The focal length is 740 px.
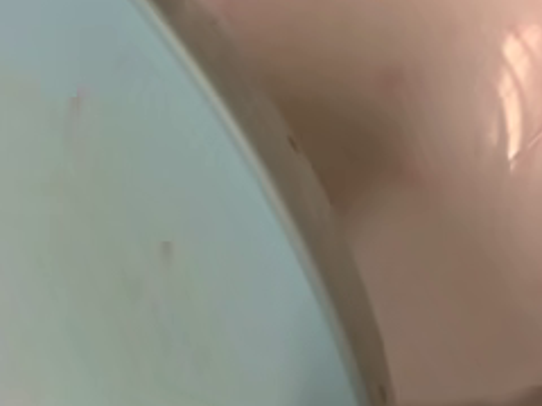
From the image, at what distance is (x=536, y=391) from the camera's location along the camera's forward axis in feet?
0.620

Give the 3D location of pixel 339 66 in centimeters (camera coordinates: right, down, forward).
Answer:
(2.0, -3.8, 20.5)

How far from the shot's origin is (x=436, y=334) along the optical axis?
199 mm

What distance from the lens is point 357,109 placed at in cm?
20.4

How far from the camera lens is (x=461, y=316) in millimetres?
196

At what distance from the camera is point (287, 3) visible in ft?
0.685

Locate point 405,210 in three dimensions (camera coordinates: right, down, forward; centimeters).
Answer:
(3.8, 0.2, 20.1)

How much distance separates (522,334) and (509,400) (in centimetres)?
1.9

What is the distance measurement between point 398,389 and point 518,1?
4.37 inches

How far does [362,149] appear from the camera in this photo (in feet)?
0.670

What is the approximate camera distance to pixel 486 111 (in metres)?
0.190

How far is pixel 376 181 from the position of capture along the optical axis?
0.667 ft

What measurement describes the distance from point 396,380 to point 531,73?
0.092 metres

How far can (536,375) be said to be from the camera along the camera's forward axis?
0.620 ft

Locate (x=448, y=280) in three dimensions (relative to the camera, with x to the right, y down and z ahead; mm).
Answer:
(49, 21, 197)
